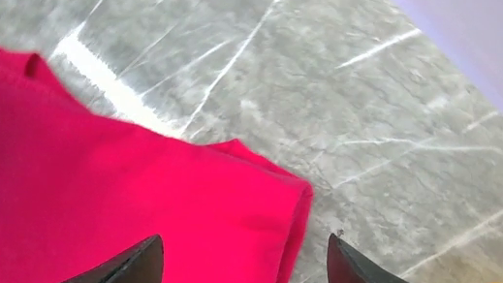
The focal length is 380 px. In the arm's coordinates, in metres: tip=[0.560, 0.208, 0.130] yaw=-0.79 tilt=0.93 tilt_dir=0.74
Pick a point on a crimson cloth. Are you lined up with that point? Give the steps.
Crimson cloth: at (51, 186)
Going straight down, the gripper lands at: (241, 236)
Error right in the picture ~ -0.122 m
Error up in the picture ~ 0.031 m
Picture right, in the arm's axes = (cos(yaw), sin(yaw)) = (cos(-0.79), sin(-0.79)) = (0.704, -0.710)
Picture up, in the arm's axes = (-sin(yaw), cos(yaw)) = (0.710, 0.704)
Move = error right * picture right + error up * picture up = -0.122 * (0.704, -0.710) + 0.031 * (0.710, 0.704) = (-0.064, 0.108) m
Goal = tip + move = (0.560, 0.208) + (-0.064, 0.108) = (0.496, 0.316) m
Length of the move = sqrt((-0.064)**2 + 0.108**2) = 0.126 m
Lined up (within 0.02 m)? 0.126 >= 0.02, so no
